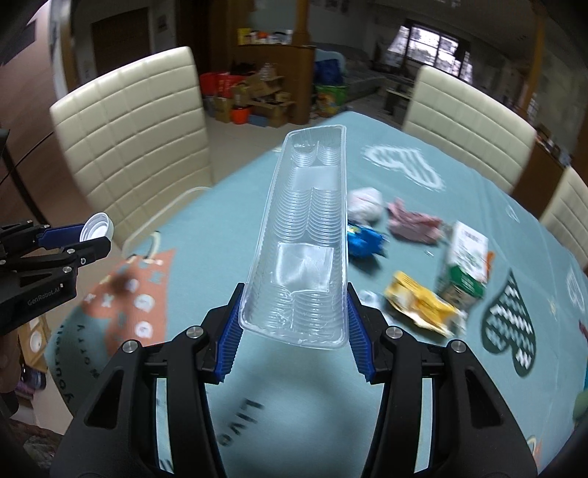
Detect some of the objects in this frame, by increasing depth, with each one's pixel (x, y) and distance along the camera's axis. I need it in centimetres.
1. green and white carton: [463, 279]; 17.8 cm
2. yellow crumpled wrapper: [427, 311]; 18.1 cm
3. pink crumpled wrapper: [417, 227]; 23.9 cm
4. white crumpled tissue: [365, 205]; 24.9 cm
5. cream leather chair: [133, 138]; 41.4 cm
6. cardboard box: [257, 88]; 185.3 cm
7. cardboard box: [282, 96]; 193.1 cm
8. cardboard box: [241, 96]; 193.5 cm
9. cardboard box: [276, 113]; 198.7 cm
10. cardboard box: [223, 106]; 205.4 cm
11. orange bucket: [239, 116]; 208.0 cm
12. gray sofa: [360, 81]; 275.7 cm

